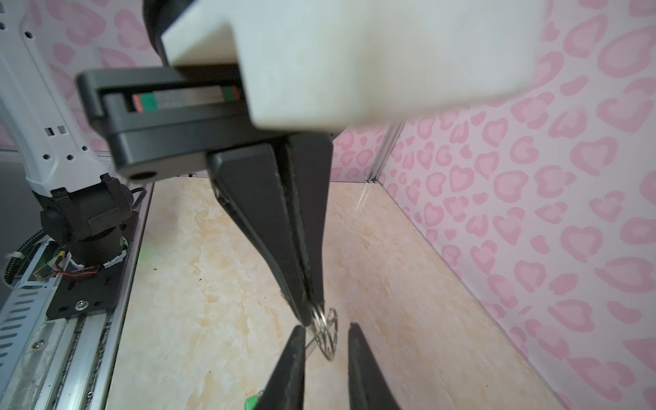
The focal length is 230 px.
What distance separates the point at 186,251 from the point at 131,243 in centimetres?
9.1

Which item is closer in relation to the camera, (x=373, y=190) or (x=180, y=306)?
(x=180, y=306)

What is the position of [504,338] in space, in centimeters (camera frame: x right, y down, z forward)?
(40.1, 27.8, 51.4)

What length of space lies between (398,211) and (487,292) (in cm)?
31.8

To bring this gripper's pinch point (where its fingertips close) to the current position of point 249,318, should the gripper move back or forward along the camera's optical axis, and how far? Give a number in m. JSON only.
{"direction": "forward", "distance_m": 0.294}

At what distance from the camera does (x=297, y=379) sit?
0.067 m

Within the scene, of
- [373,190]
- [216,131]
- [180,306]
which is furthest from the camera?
[373,190]

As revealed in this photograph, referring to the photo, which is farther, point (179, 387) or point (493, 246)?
point (493, 246)

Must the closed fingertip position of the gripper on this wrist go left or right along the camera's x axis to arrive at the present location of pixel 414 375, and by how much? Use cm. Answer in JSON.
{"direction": "right", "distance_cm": 15.4}

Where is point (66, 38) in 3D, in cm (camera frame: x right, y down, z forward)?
(-50.1, -30.3, 44.4)

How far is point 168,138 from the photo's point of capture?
0.069 metres

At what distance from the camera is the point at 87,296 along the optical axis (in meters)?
0.336

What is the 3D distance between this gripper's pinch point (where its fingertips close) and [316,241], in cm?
3.6

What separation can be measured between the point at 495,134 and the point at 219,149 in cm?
68.5

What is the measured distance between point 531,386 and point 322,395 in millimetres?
427

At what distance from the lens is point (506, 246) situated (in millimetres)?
546

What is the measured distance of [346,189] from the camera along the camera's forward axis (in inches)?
30.85

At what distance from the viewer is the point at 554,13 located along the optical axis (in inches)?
18.78

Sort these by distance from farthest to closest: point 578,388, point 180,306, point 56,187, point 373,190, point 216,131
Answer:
1. point 373,190
2. point 578,388
3. point 180,306
4. point 56,187
5. point 216,131

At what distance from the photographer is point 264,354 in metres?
0.355

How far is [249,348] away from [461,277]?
1.875ft

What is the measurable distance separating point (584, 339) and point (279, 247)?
0.651 m

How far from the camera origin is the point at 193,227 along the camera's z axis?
19.30 inches

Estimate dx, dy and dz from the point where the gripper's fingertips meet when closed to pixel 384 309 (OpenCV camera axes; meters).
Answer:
(0.123, 0.150, 0.384)

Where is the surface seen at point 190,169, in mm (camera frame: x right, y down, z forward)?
(-50, -12, 84)

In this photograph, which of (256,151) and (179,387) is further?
(179,387)

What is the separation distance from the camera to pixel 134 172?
0.070m
